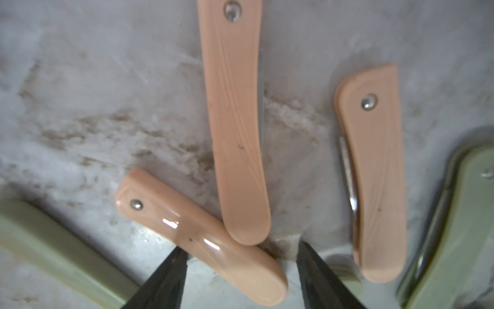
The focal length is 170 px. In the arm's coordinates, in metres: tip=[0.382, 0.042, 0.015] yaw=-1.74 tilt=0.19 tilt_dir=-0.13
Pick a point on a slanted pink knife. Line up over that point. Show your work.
Slanted pink knife: pixel (200, 238)
Spot straight below the gripper: (244, 253)
Offset right in the image ≈ -0.021 m
Offset up in the image ≈ 0.016 m
Image right, in the arm's axes = (cos(yaw), sin(yaw)) = (cos(-1.74), sin(-1.74)) = (-0.168, -0.986)
Image up, in the arm's axes = (-sin(yaw), cos(yaw)) = (0.986, -0.168)
Move = offset right * image right + offset up * image up = -0.021 * (-0.168, -0.986) + 0.016 * (0.986, -0.168) = (0.019, 0.018) m
Goal = tip + move = (0.382, 0.042) + (0.019, 0.018) = (0.401, 0.060) m
Distance to move = sqrt(0.019^2 + 0.018^2) = 0.026 m
Already lined up (within 0.02 m)? 0.026 >= 0.02, so no
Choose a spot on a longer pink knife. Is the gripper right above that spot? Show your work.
Longer pink knife: pixel (235, 133)
Spot straight below the gripper: (244, 253)
Offset right in the image ≈ -0.005 m
Offset up in the image ≈ 0.063 m
Image right, in the arm's axes = (cos(yaw), sin(yaw)) = (cos(-1.74), sin(-1.74)) = (-0.168, -0.986)
Image up, in the arm's axes = (-sin(yaw), cos(yaw)) = (0.986, -0.168)
Move = offset right * image right + offset up * image up = -0.005 * (-0.168, -0.986) + 0.063 * (0.986, -0.168) = (0.063, -0.006) m
Goal = tip + move = (0.382, 0.042) + (0.063, -0.006) = (0.445, 0.036) m
Distance to move = sqrt(0.063^2 + (-0.006)^2) = 0.063 m
Lined up (within 0.02 m)? 0.063 >= 0.02, so no
